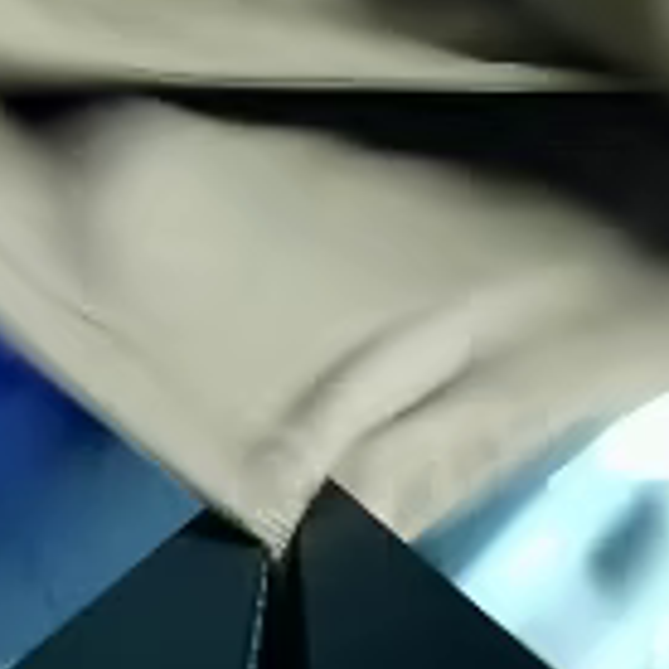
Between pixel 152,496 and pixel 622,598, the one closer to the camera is pixel 152,496.
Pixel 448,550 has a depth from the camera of 560 mm.
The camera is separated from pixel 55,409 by 405 mm.
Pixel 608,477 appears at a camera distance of 633 mm.
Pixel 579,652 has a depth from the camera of 610 mm.
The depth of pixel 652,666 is 615 mm.
